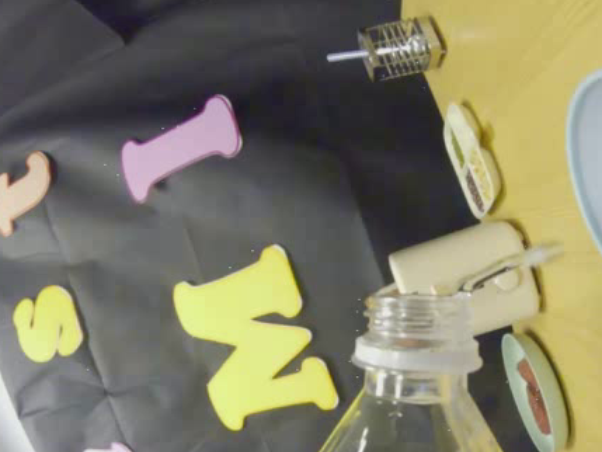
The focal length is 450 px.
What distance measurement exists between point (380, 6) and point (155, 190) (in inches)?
23.33

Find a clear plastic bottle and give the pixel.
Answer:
[410, 431]

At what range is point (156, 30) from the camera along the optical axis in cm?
91.3

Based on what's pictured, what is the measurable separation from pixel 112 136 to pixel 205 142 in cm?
24.6

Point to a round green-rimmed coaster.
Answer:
[536, 392]

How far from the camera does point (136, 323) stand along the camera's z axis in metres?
0.851

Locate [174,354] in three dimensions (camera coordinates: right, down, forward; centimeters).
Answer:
(-25.7, 27.2, 83.4)

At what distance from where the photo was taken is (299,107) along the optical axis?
0.818 m

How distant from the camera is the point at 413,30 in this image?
50.7 centimetres

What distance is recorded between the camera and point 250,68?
0.848 m

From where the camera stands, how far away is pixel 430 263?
44.8 centimetres

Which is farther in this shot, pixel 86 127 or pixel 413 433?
pixel 86 127

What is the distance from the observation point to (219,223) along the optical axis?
2.748 ft

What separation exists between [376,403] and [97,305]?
2.950ft

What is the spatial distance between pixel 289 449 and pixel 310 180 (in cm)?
58.2

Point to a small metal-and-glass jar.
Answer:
(399, 48)

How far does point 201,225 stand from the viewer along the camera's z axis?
33.22 inches

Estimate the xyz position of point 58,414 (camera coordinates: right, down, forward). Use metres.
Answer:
(-0.619, 0.458, 0.888)

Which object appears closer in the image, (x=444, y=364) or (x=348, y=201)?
(x=444, y=364)
